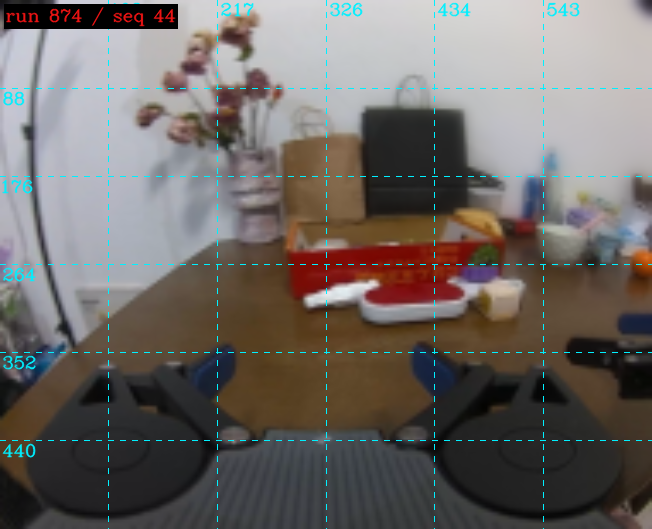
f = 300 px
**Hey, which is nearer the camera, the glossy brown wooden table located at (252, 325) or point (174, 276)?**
the glossy brown wooden table located at (252, 325)

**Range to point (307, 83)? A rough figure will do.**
approximately 717 mm

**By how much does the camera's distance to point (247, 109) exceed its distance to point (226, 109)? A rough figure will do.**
approximately 178 mm

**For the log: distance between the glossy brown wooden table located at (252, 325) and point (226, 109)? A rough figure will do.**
approximately 480 mm

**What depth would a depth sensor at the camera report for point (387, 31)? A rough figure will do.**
approximately 646 mm

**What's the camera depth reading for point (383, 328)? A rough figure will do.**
approximately 333 mm

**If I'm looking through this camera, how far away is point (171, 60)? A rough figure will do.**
approximately 696 mm

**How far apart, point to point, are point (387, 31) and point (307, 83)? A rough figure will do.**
approximately 285 mm

